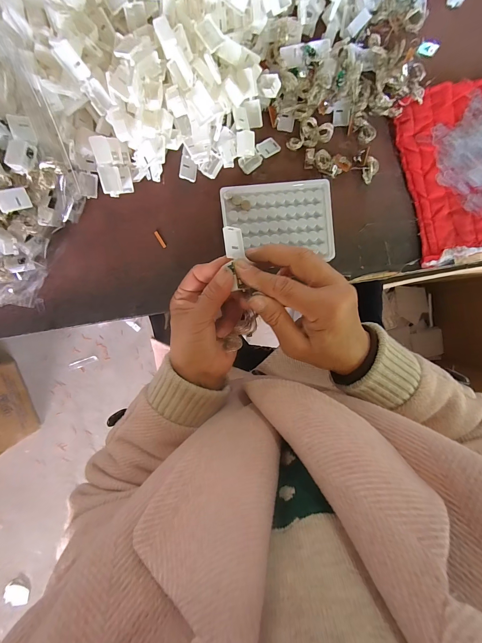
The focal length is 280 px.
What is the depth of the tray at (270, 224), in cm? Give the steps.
Edge pixels: (222, 218), (332, 218)
Actual span: about 13.5 cm
Apparent span = 332 - 222 = 110 px
Depth = focal length * actual span / apparent span = 280 * 13.5 / 110 = 34.4 cm
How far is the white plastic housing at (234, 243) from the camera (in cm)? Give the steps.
Edge pixels: (231, 227), (236, 259)
Actual span: about 2.9 cm
Apparent span = sqrt((236 - 231)^2 + (259 - 227)^2) = 32 px
Depth = focal length * actual span / apparent span = 280 * 2.9 / 32 = 25.4 cm
